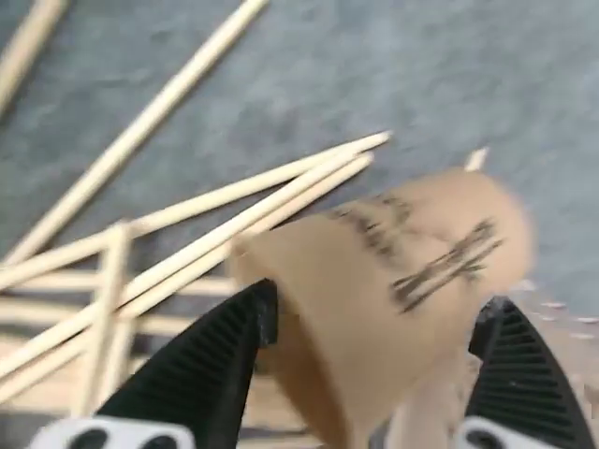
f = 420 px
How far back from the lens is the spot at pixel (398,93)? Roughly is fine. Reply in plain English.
Along the camera's viewing axis, the spot at pixel (398,93) is 17 centimeters out.
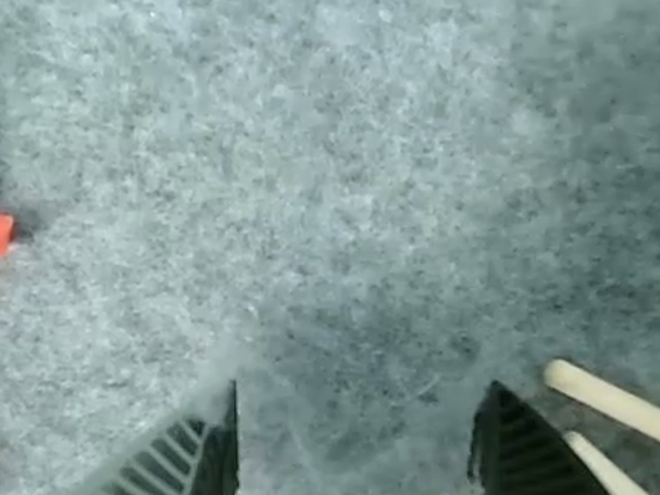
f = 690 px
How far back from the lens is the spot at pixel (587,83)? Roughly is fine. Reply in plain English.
Along the camera's viewing axis, the spot at pixel (587,83) is 13 centimeters out.
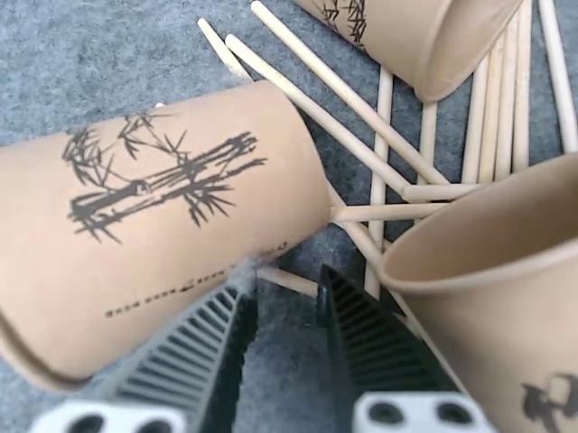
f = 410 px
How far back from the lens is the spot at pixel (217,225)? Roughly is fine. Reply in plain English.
Along the camera's viewing axis, the spot at pixel (217,225) is 11 centimeters out.
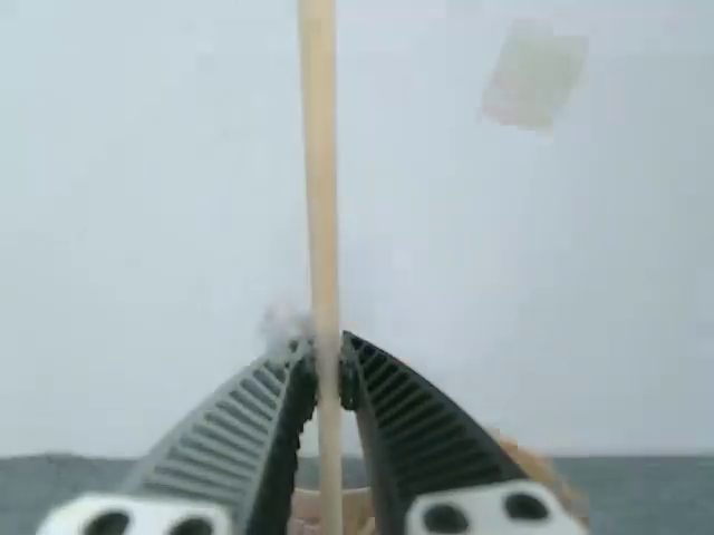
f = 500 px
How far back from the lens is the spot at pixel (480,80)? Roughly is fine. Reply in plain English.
Along the camera's viewing axis, the spot at pixel (480,80) is 32 centimeters out.
